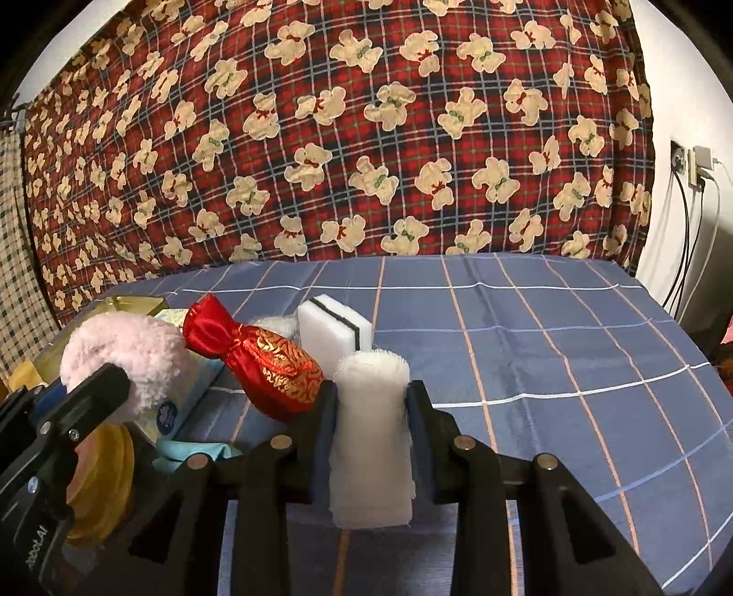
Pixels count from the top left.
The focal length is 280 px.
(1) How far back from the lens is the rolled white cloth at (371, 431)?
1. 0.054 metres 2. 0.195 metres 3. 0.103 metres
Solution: 3
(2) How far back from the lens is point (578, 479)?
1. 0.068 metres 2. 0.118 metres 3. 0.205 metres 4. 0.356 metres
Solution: 2
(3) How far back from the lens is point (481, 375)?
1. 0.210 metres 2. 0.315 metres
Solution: 1
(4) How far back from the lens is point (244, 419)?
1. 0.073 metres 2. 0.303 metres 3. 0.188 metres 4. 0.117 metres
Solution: 3
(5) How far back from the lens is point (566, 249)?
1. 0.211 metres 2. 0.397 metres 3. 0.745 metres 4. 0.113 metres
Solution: 2
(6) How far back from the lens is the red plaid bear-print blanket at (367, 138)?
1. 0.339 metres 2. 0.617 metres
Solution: 1
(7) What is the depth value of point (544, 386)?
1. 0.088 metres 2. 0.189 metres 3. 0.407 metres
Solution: 2
